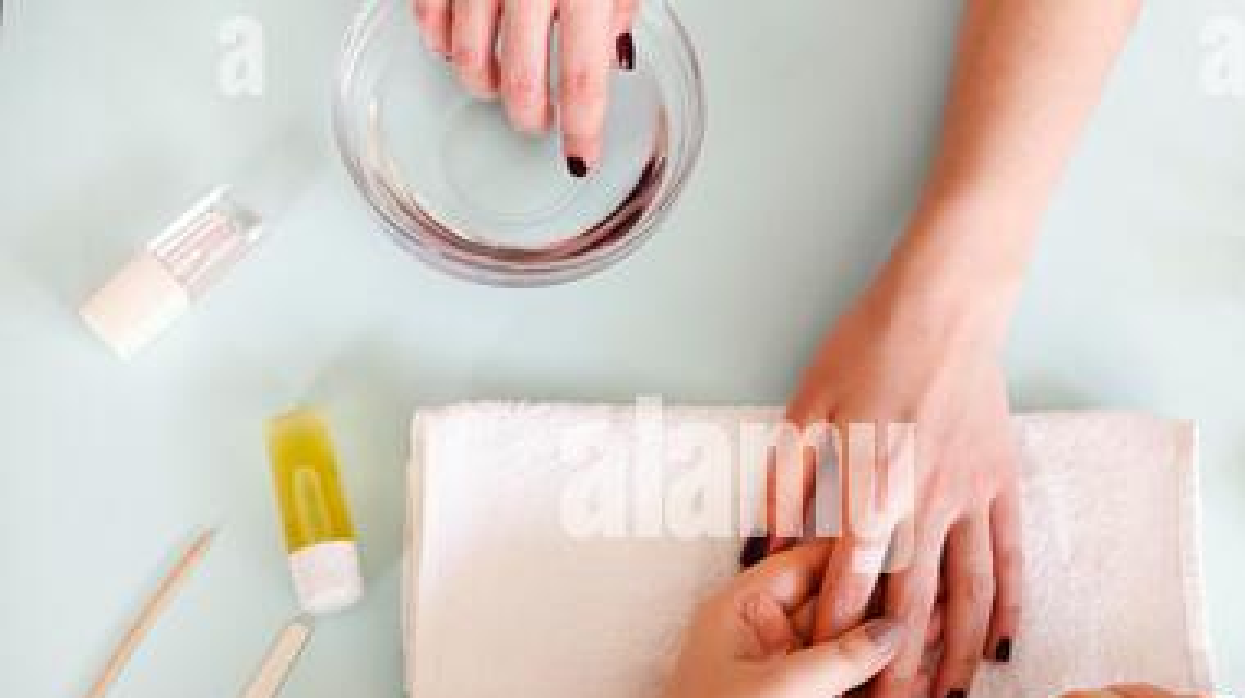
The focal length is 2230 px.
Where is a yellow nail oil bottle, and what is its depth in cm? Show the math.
Position in the image: (312, 512)
Endpoints: (293, 414), (335, 611)
Apparent size = sqrt((335 - 293)^2 + (611 - 414)^2) = 201 px
Physical size ≈ 7.7 cm
Distance from the camera = focal length * physical size / apparent size = 2230 * 7.7 / 201 = 85.4 cm
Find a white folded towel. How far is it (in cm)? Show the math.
Position in the image: (633, 601)
Endpoints: (404, 588), (1197, 555)
Apparent size = sqrt((1197 - 404)^2 + (588 - 555)^2) = 794 px
Physical size ≈ 30.6 cm
Distance from the camera = focal length * physical size / apparent size = 2230 * 30.6 / 794 = 85.9 cm
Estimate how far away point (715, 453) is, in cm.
87.1
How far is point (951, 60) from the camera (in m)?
0.920
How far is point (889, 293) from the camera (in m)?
0.883
